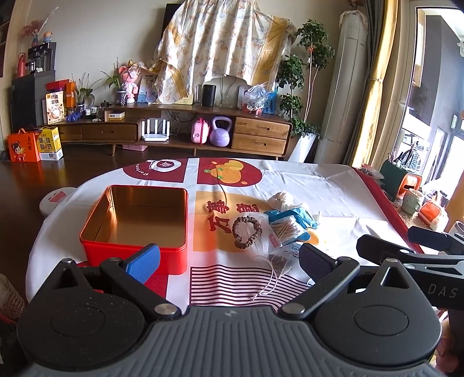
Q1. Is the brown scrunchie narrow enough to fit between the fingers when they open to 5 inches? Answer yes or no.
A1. yes

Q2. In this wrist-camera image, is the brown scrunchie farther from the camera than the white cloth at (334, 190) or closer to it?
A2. closer

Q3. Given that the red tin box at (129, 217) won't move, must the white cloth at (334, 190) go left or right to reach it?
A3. left

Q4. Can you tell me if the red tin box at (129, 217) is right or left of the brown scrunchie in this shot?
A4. left

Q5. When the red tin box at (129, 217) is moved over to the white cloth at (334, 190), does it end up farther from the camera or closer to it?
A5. farther

